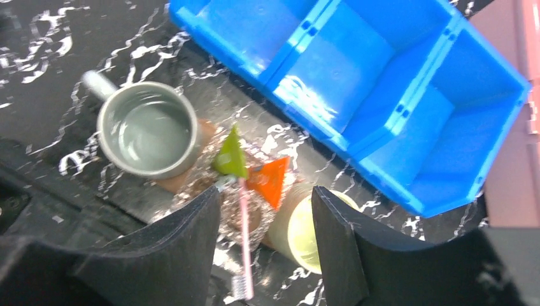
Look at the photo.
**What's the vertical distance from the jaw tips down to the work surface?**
0.251 m

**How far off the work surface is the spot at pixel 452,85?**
0.029 m

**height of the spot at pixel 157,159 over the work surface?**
0.033 m

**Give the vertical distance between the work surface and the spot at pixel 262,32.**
0.000 m

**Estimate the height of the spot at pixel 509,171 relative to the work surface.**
0.057 m

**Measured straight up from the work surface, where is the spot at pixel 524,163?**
0.083 m

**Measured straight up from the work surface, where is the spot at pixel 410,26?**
0.054 m

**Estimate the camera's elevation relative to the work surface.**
0.398 m

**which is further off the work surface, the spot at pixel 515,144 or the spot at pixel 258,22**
the spot at pixel 515,144

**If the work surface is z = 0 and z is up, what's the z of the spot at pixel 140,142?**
0.036 m

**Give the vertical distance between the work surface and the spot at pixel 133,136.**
0.041 m

